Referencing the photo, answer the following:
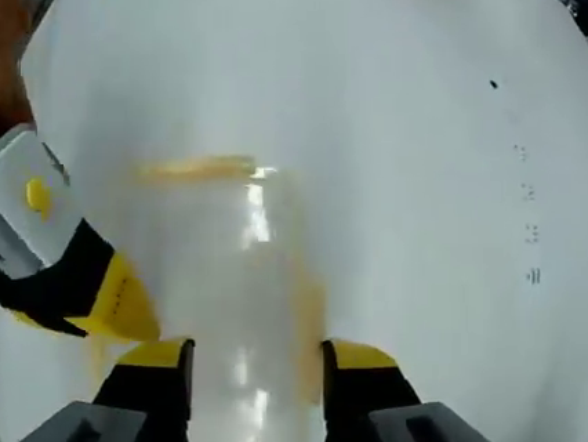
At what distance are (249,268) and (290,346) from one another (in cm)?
6.4

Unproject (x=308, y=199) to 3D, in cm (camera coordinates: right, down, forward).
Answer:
(1.1, -1.6, 21.4)

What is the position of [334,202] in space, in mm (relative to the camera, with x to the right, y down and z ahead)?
(30, -14, 216)

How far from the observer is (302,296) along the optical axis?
0.668 ft

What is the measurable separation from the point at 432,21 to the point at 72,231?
0.39m

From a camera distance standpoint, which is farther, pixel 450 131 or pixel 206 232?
pixel 450 131

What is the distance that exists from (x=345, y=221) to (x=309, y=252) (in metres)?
0.04

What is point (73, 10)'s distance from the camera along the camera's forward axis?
227mm

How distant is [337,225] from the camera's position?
8.40 inches

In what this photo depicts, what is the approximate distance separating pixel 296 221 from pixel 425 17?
0.30 metres

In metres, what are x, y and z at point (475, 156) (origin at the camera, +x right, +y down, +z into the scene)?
(0.175, -0.058, 0.235)

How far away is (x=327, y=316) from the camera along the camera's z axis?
20.3cm

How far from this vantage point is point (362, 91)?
23.3 centimetres

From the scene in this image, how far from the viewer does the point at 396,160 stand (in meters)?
0.23

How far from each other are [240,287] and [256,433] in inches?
4.78

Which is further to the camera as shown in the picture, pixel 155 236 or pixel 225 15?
pixel 225 15

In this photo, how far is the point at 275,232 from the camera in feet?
0.68

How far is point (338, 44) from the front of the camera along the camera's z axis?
0.24 m

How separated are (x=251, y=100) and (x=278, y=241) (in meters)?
0.12

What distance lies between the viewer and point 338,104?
0.749 ft
